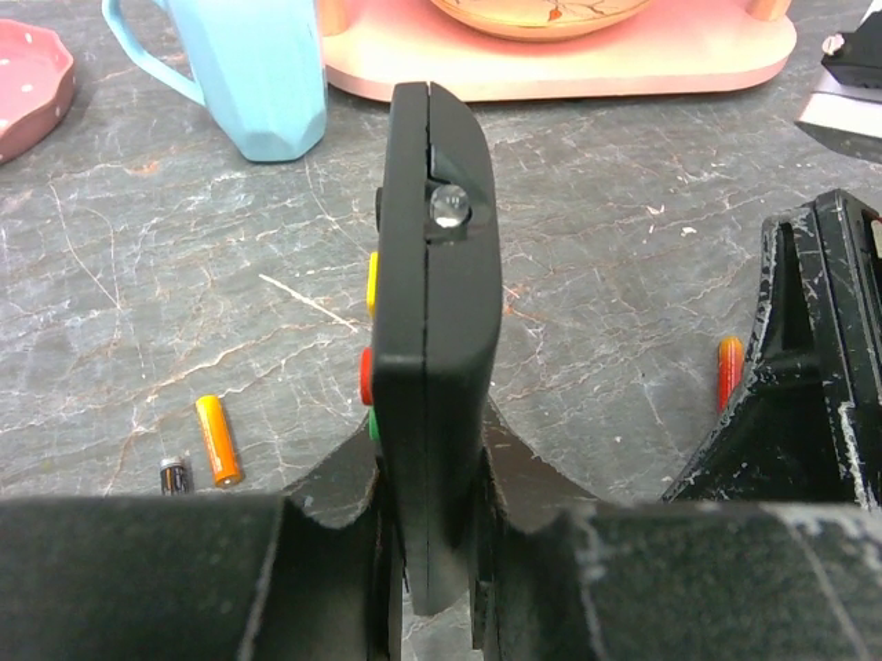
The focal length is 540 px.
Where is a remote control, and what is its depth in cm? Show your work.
Position in the image: (430, 303)
Endpoints: (373, 345), (495, 353)
Apparent span = sqrt((495 - 373)^2 + (353 - 345)^2) = 122 px
Physical span: about 1.4 cm
Distance from the camera = focal length * physical span / apparent span = 540 * 1.4 / 122 = 6.2 cm
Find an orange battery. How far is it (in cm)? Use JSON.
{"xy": [218, 438], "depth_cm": 23.2}
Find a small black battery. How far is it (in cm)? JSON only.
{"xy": [174, 475], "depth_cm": 22.2}
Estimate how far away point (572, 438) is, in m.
0.245
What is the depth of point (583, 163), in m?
0.367
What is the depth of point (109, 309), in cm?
28.4
